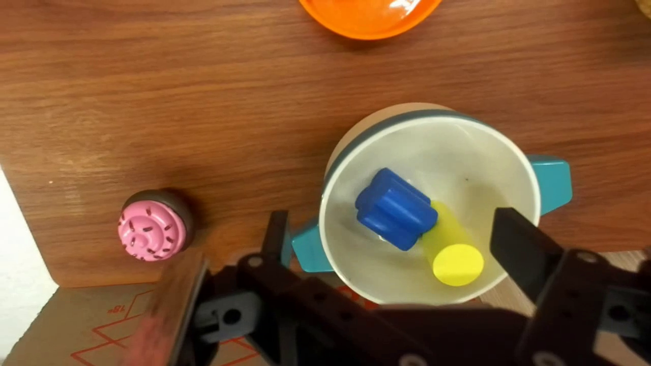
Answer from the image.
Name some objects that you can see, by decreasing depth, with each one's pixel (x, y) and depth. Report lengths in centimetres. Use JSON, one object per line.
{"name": "cardboard box", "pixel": [92, 326], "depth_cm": 30.3}
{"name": "pink toy cupcake", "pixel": [154, 225], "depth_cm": 23.4}
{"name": "blue toy block", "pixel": [391, 207], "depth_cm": 23.2}
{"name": "yellow cylinder block", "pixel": [451, 254], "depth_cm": 21.0}

